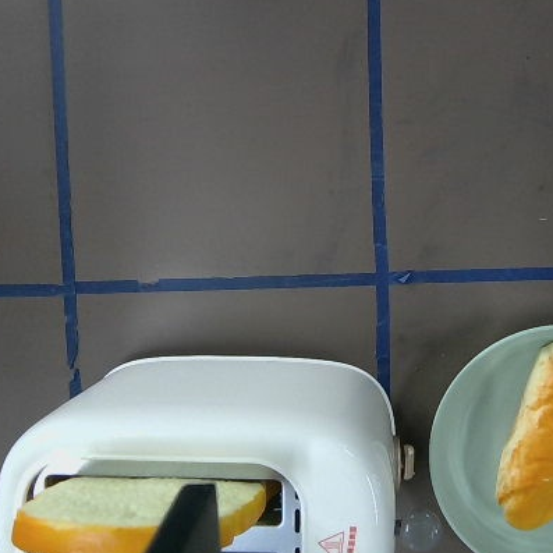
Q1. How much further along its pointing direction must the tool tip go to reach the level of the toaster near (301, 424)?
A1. Roughly 7.7 in.

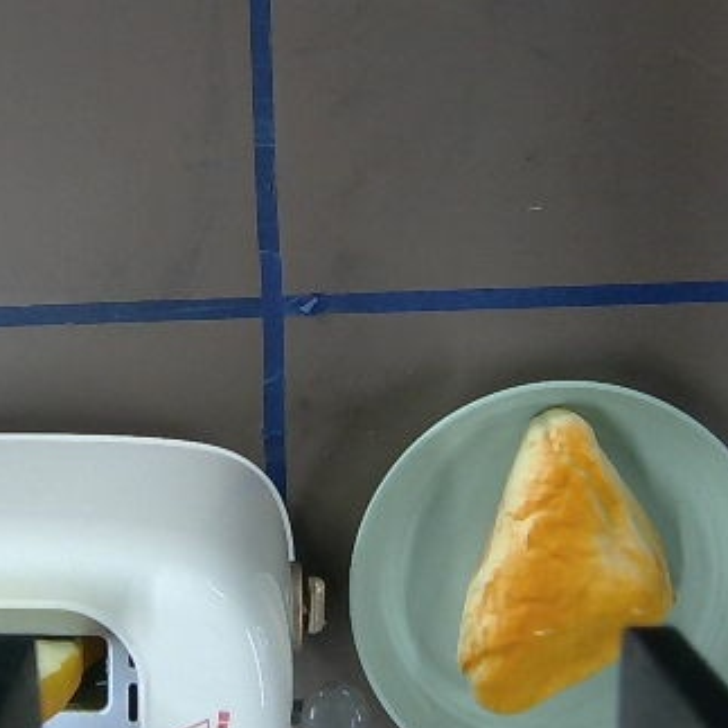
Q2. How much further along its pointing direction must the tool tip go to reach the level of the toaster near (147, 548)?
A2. Roughly 7.6 in.

